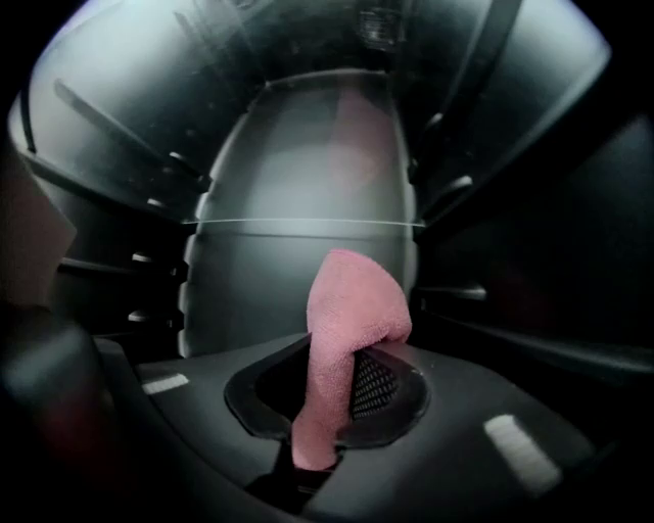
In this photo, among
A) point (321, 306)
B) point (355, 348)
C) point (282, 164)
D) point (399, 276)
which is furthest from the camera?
point (282, 164)

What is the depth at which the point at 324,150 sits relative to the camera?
187 millimetres

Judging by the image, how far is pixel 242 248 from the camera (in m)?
0.171

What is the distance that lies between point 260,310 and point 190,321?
0.384ft

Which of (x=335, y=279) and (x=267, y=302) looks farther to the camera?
(x=267, y=302)

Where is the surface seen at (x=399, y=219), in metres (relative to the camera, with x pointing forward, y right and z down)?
(0.159, 0.077, -0.043)

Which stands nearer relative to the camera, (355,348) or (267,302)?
(355,348)

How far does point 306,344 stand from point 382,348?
0.046 m

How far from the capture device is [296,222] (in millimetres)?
172

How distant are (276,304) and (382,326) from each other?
0.115 metres

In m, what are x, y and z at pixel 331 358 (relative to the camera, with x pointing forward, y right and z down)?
(0.078, 0.001, 0.056)

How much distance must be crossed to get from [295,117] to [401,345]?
339 mm

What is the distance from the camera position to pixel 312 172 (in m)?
0.184

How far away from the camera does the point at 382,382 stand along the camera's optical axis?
0.204 ft

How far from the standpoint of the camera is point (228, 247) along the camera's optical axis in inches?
6.82

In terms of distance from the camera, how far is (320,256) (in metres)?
0.162

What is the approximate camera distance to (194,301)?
0.538ft

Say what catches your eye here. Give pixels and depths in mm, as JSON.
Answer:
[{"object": "pink cloth", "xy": [347, 328], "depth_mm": 82}, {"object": "grey back wall", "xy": [306, 275], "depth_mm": 160}]
